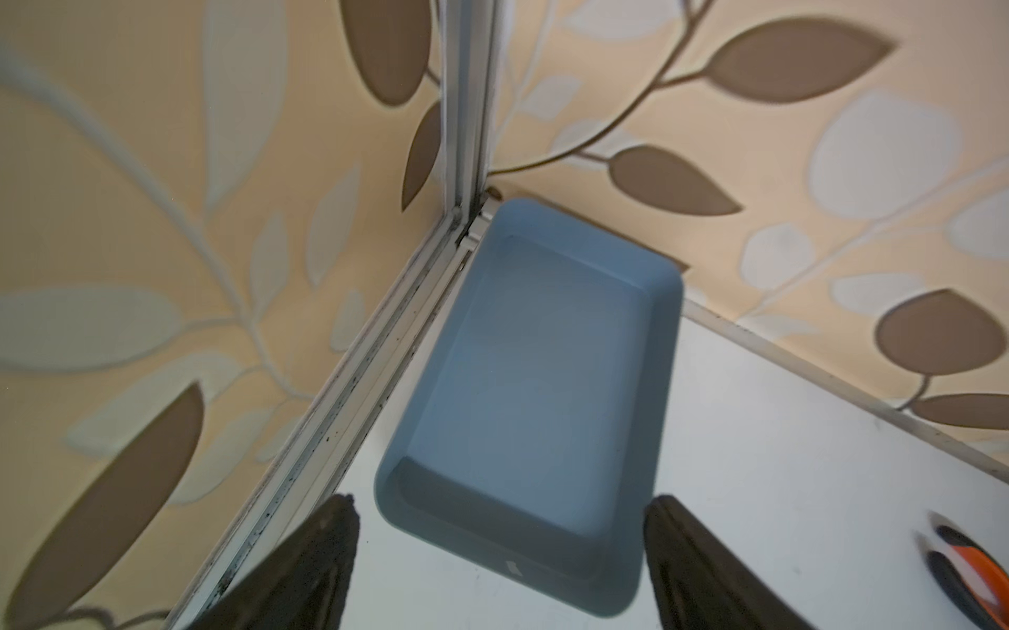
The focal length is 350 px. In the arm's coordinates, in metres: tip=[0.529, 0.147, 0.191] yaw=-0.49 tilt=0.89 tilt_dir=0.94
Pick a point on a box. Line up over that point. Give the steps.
Box: pixel (524, 381)
Where the gripper would land: (460, 487)
Gap right in the picture ≈ 0.054 m
Gap up in the picture ≈ 0.080 m
Picture right, in the arm's axes = (cos(yaw), sin(yaw)) = (cos(-0.49), sin(-0.49)) = (0.882, -0.471)
Picture up, in the arm's axes = (-sin(yaw), cos(yaw)) = (0.471, 0.882)
Move = gap right * picture right + gap up * picture up = 0.054 * (0.882, -0.471) + 0.080 * (0.471, 0.882) = (0.085, 0.045) m
Target = tip + move = (0.529, 0.147) + (0.085, 0.045) = (0.614, 0.192) m
Distance to move = sqrt(0.085^2 + 0.045^2) = 0.096 m
Already lined up (within 0.02 m)? 0.096 >= 0.02, so no
